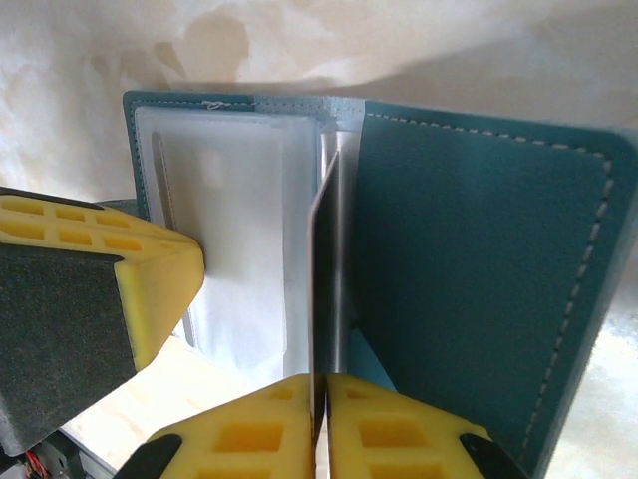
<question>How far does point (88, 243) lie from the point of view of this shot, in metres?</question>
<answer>0.109 m</answer>
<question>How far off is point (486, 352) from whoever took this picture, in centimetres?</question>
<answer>6.9 cm</answer>
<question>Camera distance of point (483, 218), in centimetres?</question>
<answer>6.7 cm</answer>
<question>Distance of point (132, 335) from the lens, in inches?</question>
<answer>4.2 in</answer>
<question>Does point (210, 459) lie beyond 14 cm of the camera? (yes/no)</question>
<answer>no</answer>
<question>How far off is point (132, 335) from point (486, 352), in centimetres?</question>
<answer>8.9 cm</answer>
